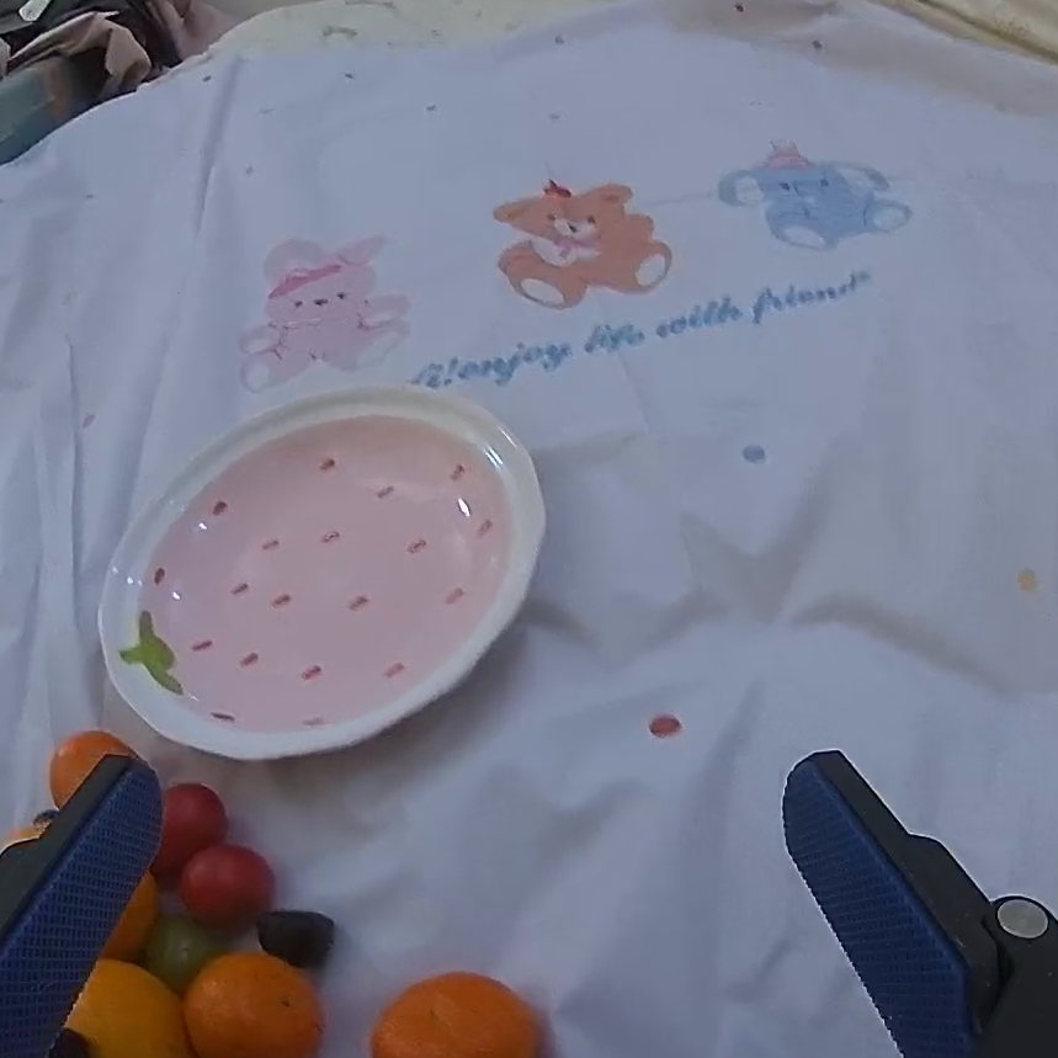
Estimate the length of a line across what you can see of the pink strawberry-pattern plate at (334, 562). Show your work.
Real size: about 19.7 cm
Opposite edges: (116, 686), (527, 456)
Size in pixels = sqrt((527 - 116)^2 + (686 - 456)^2) = 471 px
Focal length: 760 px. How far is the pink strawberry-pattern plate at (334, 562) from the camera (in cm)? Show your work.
Depth = focal length * real size / size in pixels = 760 * 19.7 / 471 = 31.8 cm
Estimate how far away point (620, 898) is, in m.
0.20
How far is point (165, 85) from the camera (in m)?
0.74
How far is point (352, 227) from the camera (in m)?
0.51
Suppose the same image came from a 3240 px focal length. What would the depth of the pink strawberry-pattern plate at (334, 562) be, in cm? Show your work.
Depth = focal length * real size / size in pixels = 3240 * 19.7 / 471 = 135.5 cm
